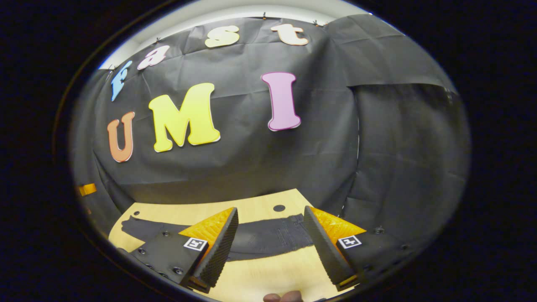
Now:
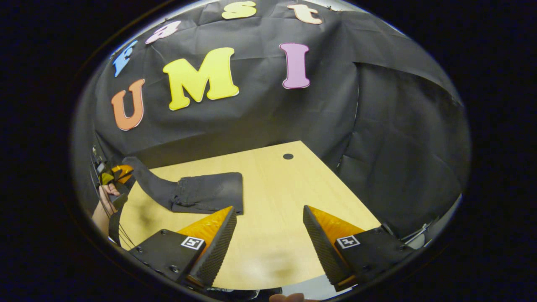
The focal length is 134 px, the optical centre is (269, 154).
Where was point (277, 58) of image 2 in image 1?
[260, 94]
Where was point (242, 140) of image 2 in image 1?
[228, 190]
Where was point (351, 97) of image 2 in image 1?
[352, 131]
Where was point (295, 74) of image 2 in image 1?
[282, 112]
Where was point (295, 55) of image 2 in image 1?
[280, 88]
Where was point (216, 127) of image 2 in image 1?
[198, 174]
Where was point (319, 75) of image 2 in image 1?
[312, 109]
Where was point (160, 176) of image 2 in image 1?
[147, 217]
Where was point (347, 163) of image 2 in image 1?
[352, 206]
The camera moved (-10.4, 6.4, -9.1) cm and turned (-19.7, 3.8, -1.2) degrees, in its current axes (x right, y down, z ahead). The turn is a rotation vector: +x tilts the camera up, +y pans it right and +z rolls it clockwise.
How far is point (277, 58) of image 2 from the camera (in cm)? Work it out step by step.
In image 1: (260, 94)
Lens distortion: too large to triangulate
Estimated depth ≈ 51.1 cm
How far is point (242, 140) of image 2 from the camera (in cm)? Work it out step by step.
In image 1: (228, 190)
Lens distortion: too large to triangulate
Estimated depth ≈ 75.2 cm
